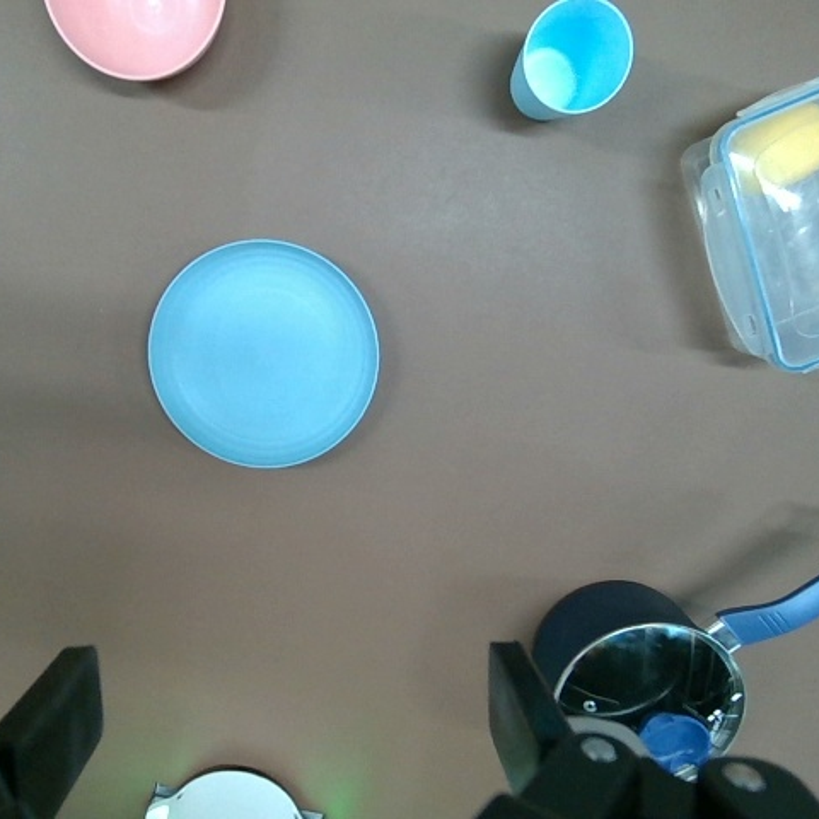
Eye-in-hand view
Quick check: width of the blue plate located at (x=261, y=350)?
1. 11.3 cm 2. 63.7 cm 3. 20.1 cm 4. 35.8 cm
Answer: 3. 20.1 cm
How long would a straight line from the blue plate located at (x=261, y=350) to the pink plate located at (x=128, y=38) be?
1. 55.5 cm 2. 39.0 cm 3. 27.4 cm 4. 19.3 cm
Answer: 3. 27.4 cm
